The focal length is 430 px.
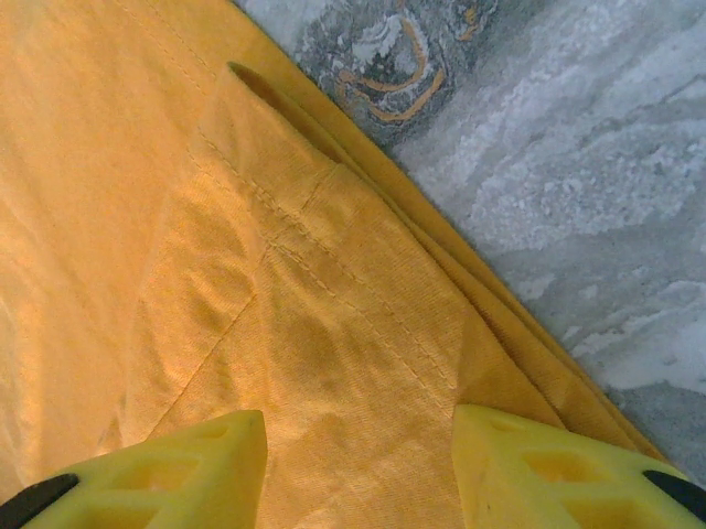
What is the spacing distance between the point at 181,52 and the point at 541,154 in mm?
92

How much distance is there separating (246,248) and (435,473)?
0.227 feet

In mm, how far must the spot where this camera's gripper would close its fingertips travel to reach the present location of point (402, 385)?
13

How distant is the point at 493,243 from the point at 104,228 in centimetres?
12.4

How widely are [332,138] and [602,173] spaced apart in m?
0.053

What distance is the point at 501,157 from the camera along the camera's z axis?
0.267 feet

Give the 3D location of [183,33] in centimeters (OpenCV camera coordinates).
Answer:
(-4.4, -5.9, 10.9)

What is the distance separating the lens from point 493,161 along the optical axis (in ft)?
0.269

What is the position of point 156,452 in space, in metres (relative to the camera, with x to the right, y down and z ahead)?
(-0.034, 0.032, 0.072)

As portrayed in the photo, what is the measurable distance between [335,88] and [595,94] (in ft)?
0.166

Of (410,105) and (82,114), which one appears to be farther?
(82,114)

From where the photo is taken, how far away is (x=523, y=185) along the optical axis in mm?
81

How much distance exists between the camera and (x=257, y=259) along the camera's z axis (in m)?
0.106

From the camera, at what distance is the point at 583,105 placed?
7.3cm

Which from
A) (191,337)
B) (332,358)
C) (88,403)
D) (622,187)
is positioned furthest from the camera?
(88,403)

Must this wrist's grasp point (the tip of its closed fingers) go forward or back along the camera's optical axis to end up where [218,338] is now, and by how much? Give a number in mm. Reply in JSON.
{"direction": "forward", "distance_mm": 26}

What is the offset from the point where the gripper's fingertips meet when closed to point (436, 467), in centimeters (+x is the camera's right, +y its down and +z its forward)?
(1.8, 1.1, 0.4)

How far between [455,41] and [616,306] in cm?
5.8

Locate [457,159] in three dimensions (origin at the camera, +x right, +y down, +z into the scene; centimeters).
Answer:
(2.0, -2.1, 8.5)

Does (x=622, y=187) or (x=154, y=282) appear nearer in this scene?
(x=622, y=187)

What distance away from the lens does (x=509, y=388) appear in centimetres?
8.6

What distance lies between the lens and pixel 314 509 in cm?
11.7

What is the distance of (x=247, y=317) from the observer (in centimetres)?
11.2

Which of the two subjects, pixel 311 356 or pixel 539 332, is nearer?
pixel 539 332

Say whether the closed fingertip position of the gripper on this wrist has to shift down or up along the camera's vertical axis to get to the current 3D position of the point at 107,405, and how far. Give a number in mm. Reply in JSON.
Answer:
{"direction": "down", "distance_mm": 19}

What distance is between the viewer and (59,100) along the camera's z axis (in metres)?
0.138

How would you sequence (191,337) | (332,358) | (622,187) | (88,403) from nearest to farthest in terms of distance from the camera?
(622,187), (332,358), (191,337), (88,403)
